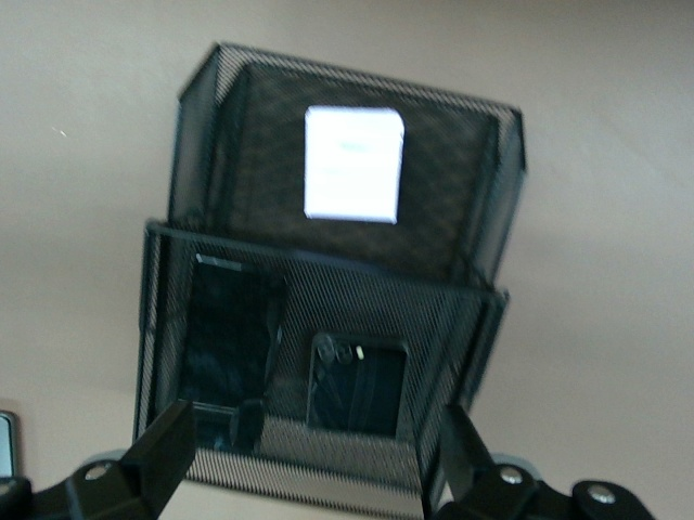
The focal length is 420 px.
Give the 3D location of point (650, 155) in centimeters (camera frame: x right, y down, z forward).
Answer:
(29.0, -10.3, 40.1)

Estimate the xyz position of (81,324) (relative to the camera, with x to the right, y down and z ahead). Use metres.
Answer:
(-0.300, 0.070, 0.465)

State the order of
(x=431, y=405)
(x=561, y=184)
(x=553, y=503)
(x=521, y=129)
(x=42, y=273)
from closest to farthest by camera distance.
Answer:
(x=553, y=503) → (x=521, y=129) → (x=431, y=405) → (x=561, y=184) → (x=42, y=273)

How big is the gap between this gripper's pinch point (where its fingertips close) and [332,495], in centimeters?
21.6

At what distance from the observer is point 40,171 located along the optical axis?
16.66 inches

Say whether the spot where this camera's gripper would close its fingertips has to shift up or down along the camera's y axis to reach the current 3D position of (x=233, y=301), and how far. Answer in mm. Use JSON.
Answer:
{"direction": "up", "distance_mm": 27}

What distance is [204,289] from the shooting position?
13.15 inches

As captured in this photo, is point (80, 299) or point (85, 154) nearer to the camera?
point (85, 154)

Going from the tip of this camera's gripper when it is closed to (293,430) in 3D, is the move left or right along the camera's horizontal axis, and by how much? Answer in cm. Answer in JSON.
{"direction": "left", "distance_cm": 3.7}

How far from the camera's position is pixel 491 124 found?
396 mm

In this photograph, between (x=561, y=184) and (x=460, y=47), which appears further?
(x=561, y=184)

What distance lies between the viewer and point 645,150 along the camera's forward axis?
1.311ft

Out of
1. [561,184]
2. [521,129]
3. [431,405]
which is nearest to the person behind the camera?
[521,129]

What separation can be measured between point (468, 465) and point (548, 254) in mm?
362

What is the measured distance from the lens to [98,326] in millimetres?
465

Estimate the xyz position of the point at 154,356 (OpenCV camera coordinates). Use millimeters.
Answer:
(-152, 75, 326)

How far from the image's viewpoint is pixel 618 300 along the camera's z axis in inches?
17.25

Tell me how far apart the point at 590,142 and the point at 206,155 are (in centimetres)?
35.5

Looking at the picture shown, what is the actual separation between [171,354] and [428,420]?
23.0 cm

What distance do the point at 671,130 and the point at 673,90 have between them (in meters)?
0.036

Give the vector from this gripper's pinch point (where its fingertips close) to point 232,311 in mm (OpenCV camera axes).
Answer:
(-85, -19, 178)

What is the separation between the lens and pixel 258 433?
35.6 cm

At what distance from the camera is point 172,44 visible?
15.35 inches

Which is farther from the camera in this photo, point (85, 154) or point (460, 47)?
point (85, 154)

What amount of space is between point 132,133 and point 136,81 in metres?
0.049

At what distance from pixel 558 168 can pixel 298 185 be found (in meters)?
0.255

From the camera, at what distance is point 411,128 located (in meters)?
0.399
